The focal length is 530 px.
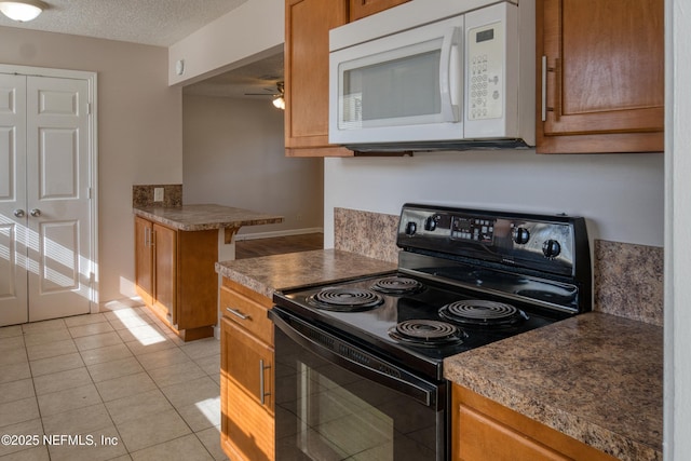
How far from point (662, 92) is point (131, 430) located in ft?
8.19

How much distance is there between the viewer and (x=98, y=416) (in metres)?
2.62

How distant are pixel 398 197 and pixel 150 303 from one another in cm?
273

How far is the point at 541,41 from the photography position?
4.26 ft

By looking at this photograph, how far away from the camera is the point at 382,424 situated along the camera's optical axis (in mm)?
1239

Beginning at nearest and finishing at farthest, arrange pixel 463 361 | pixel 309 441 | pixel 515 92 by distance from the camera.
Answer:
pixel 463 361
pixel 515 92
pixel 309 441

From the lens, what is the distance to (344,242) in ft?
7.97

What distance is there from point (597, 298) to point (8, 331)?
4070mm

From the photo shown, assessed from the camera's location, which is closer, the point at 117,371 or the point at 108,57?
the point at 117,371

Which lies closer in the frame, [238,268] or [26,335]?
[238,268]

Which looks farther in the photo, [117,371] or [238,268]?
[117,371]

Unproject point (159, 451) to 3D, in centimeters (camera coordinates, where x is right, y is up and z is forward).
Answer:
(-81, -97, 230)

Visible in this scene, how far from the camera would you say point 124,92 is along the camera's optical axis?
439cm

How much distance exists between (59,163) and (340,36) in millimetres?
3229

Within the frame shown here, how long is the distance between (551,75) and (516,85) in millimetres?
91

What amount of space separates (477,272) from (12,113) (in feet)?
12.4

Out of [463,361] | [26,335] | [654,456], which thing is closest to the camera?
[654,456]

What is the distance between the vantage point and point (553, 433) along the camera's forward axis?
0.91 meters

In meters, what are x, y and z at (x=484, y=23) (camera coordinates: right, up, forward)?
(0.34, 0.51, 1.31)

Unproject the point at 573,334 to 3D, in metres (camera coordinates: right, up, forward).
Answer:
(0.55, -0.25, 1.27)

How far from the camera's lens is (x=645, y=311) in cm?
136

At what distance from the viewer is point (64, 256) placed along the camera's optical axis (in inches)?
167

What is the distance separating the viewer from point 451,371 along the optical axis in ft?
3.51
